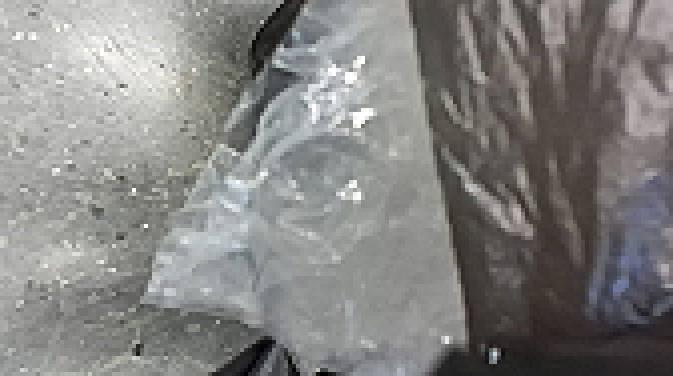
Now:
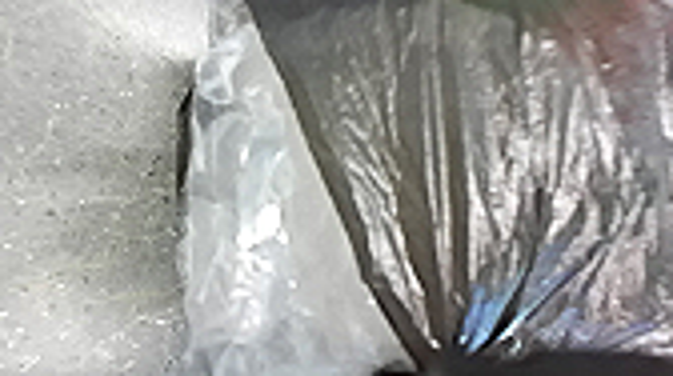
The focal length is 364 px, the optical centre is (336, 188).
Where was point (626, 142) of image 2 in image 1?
out of view
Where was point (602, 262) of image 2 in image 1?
out of view
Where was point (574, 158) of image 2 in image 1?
out of view
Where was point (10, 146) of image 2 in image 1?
out of view
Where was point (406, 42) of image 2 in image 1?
out of view
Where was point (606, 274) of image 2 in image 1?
out of view
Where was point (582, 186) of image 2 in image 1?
out of view
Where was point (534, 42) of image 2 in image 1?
out of view
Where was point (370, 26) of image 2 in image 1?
out of view
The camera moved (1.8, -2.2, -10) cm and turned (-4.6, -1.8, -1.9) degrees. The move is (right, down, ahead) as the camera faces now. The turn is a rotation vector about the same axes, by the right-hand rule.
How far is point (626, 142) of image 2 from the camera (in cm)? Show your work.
Match in image 1: out of view, so can't triangulate
Depth by eye ≈ 13.2 cm
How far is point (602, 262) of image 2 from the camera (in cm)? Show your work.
Match in image 1: out of view, so can't triangulate
Depth by eye ≈ 12.7 cm
